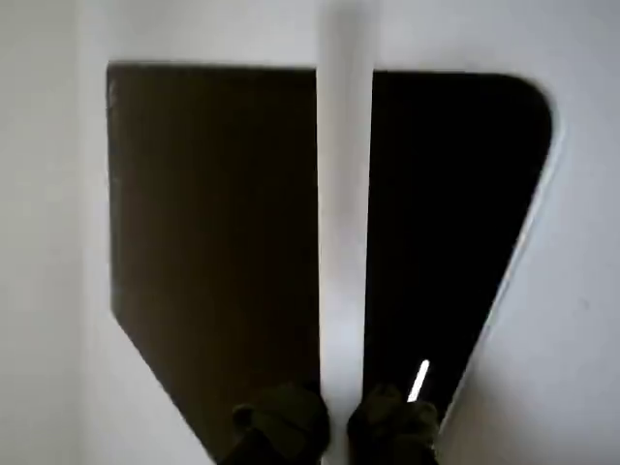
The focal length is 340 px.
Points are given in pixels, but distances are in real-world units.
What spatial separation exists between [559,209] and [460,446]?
0.198 feet

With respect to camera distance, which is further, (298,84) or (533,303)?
(298,84)

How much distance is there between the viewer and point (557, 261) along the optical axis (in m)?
0.065

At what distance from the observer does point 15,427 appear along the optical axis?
0.456 meters

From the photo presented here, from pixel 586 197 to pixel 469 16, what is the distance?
43mm

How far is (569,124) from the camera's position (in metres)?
0.060

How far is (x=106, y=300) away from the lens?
34.3 centimetres

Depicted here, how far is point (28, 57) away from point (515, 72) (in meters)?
0.406

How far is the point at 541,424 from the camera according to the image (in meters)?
0.070

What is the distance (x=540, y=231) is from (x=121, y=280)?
0.297 m

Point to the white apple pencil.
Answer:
(344, 195)

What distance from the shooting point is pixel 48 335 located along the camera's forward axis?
430mm

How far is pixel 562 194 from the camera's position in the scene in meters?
0.063

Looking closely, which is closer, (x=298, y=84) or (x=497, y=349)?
(x=497, y=349)

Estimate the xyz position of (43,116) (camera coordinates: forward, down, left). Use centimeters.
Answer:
(33.6, -13.8, 24.0)

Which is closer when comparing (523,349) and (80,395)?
(523,349)

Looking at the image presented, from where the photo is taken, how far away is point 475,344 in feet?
0.250

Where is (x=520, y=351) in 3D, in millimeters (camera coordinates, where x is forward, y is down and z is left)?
(72, 21, -50)
